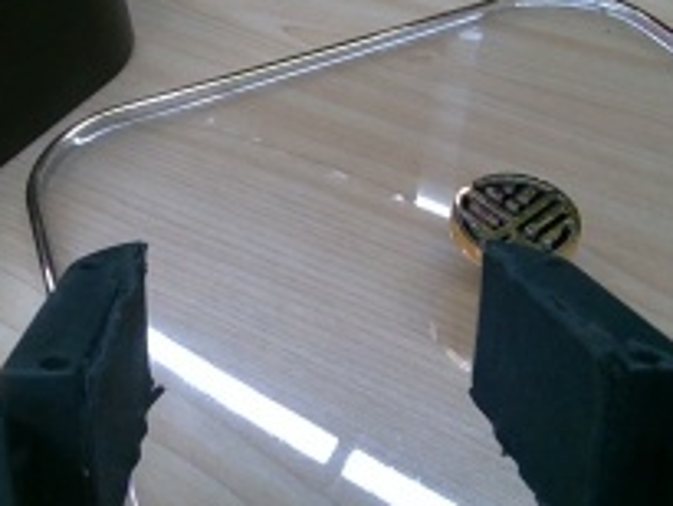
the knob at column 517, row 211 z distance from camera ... 19.7cm
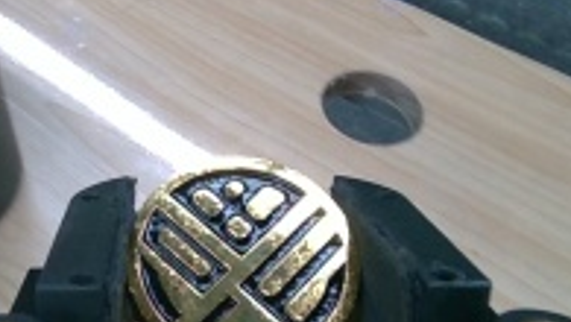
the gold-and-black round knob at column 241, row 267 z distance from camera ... 8.7cm
